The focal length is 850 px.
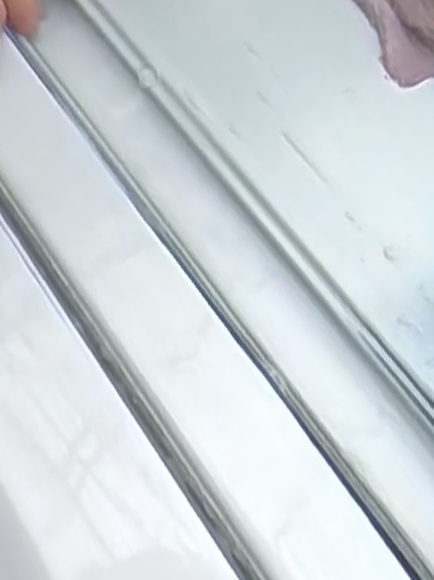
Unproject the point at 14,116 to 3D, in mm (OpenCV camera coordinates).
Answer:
(-70, -60, 286)

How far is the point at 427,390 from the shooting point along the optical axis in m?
0.255

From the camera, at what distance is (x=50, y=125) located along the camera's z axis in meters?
0.291

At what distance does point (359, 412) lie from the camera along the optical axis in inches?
10.31

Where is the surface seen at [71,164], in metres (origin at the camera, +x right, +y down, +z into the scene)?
(-0.053, -0.046, 0.304)

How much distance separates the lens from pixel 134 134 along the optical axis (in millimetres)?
320

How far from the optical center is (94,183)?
0.309 meters

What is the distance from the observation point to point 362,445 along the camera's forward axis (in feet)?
0.849

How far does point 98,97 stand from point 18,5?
45 mm

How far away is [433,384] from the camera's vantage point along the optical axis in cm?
25.4

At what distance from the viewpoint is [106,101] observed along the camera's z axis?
320 millimetres

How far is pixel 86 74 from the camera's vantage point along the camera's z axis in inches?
12.69

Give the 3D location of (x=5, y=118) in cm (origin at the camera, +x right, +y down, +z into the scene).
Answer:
(-7.3, -5.9, 28.5)
